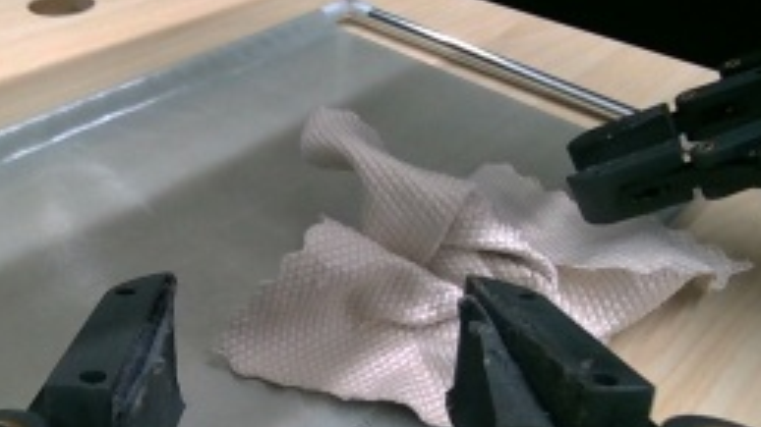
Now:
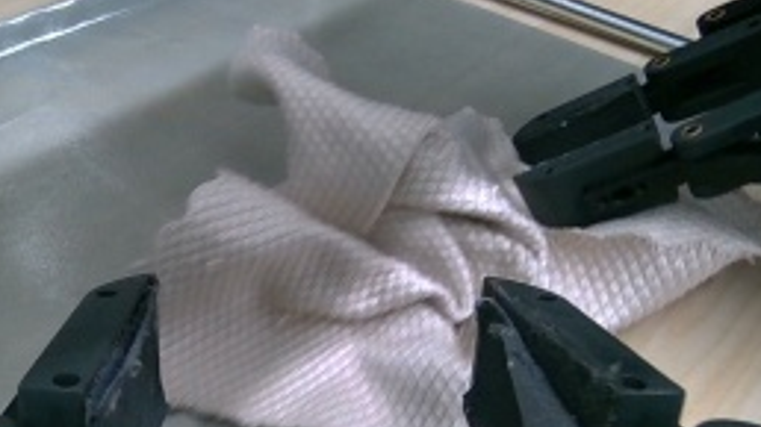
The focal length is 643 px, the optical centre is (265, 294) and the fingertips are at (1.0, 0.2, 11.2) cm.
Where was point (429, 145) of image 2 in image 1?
[470, 202]
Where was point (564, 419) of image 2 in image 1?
[536, 416]
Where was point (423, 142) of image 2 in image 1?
[466, 200]
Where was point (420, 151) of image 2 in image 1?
[464, 207]
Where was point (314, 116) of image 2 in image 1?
[382, 179]
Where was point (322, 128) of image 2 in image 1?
[390, 188]
